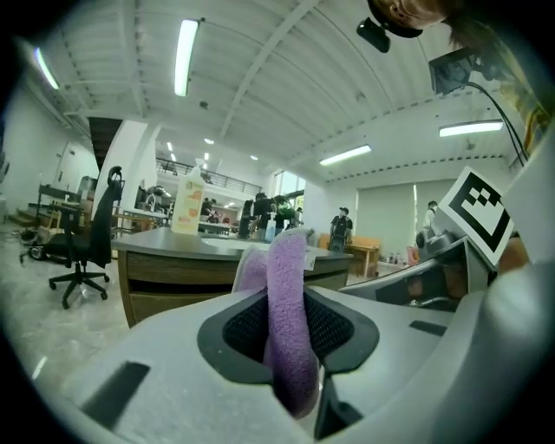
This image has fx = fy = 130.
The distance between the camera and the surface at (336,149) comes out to 2.7 m.
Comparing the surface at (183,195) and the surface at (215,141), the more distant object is the surface at (215,141).
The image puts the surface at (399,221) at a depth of 2.8 m.
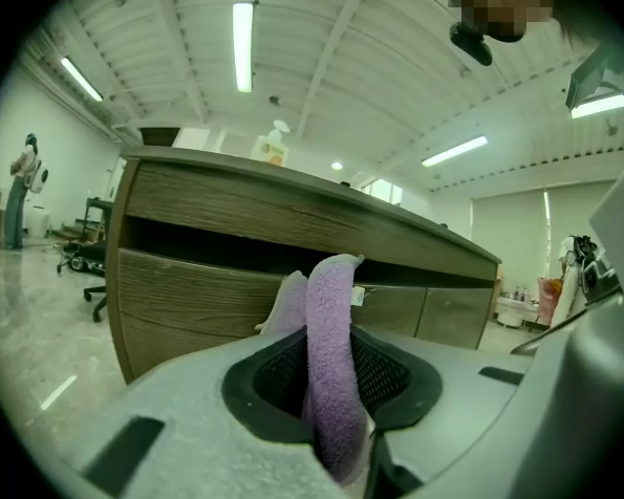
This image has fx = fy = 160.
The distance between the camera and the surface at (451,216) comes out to 3.1 m.
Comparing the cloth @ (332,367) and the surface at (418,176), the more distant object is the surface at (418,176).
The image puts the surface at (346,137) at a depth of 2.6 m.
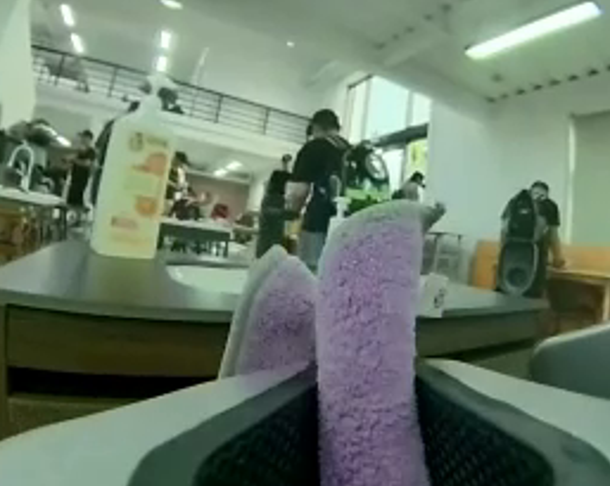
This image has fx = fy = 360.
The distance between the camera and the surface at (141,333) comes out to 0.3 m.
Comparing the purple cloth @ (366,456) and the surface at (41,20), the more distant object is the surface at (41,20).
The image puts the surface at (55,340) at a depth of 0.3 m.
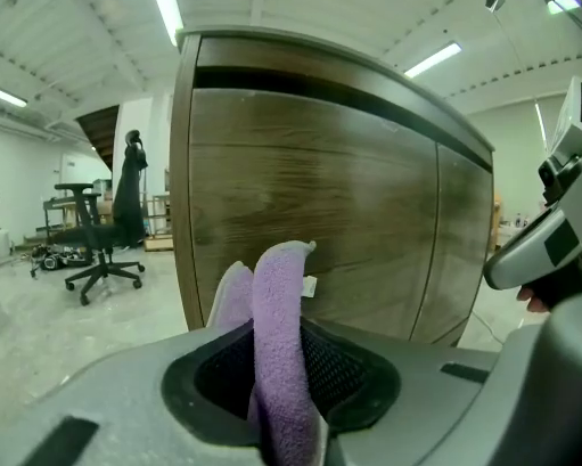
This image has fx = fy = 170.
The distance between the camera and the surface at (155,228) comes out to 2.0 m.
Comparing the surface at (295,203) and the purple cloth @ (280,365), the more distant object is the surface at (295,203).
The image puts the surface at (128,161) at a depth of 0.8 m.
